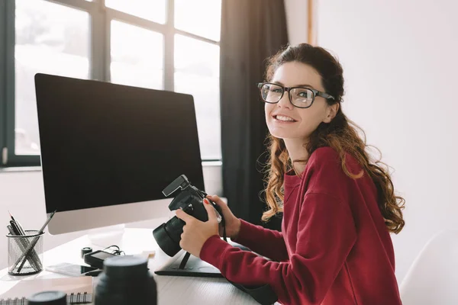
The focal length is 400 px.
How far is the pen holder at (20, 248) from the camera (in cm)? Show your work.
Opposite edges: (25, 230), (25, 275)
True size ≈ 10.6 cm
Size in the image = 275 - 230 = 45 px
Depth = focal length · true size / size in the image = 400 · 10.6 / 45 = 94.2 cm
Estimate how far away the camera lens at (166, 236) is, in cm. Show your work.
Opposite edges: (156, 242), (184, 222)
True size ≈ 8.4 cm
Size in the image = √((184 - 156)² + (242 - 222)²) = 34 px
Depth = focal length · true size / size in the image = 400 · 8.4 / 34 = 98.8 cm
